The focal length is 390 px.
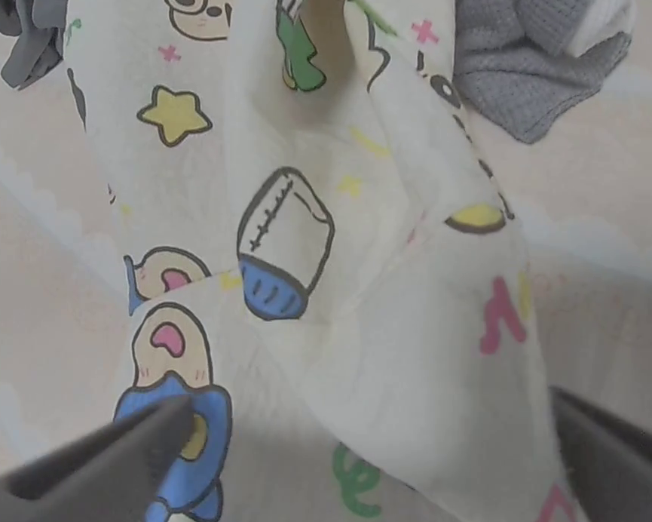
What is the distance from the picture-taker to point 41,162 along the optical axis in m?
0.19

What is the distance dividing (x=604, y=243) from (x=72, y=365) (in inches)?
7.35

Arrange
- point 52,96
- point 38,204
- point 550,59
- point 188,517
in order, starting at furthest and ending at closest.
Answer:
point 52,96 > point 38,204 > point 550,59 > point 188,517

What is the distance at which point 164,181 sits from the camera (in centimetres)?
11.3

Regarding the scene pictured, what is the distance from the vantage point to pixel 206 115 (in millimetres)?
117

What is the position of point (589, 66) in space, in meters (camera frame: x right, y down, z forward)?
(0.096, -0.068, 0.112)

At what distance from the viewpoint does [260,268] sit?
77 millimetres

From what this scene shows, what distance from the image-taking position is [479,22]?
0.356 ft

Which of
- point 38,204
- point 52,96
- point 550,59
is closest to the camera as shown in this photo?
point 550,59

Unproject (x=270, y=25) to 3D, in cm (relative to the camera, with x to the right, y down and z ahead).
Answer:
(-1.4, -5.4, 8.0)

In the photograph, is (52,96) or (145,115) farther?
(52,96)

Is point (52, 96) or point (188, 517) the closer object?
point (188, 517)

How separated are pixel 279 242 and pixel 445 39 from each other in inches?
2.77

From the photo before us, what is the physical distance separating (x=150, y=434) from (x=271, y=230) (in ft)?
0.17

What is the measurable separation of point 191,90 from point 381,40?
0.221ft

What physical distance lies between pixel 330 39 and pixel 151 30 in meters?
0.07

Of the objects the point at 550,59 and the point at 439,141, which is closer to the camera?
the point at 439,141

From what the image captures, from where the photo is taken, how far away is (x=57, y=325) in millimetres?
141

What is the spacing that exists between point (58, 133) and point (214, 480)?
205 millimetres

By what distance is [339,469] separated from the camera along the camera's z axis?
0.10 m

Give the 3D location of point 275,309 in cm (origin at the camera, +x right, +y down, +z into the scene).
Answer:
(-1.0, 1.0, 7.9)

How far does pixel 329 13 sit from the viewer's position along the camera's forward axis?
3.88 inches

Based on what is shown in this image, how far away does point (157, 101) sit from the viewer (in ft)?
0.38
